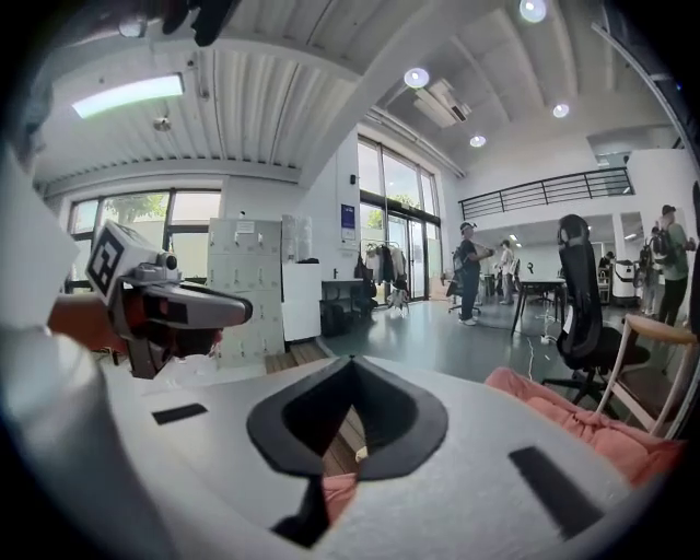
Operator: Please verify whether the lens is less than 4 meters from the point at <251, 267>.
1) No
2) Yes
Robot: 2
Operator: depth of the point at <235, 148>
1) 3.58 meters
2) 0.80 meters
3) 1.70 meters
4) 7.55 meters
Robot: 3
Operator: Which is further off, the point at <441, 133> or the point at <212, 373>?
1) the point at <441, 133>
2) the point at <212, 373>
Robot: 1
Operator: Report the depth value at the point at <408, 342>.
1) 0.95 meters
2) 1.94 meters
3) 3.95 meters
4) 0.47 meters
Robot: 2
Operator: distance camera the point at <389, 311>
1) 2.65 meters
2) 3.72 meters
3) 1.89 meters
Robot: 2
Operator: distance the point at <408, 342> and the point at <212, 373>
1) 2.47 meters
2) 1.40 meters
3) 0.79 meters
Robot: 1
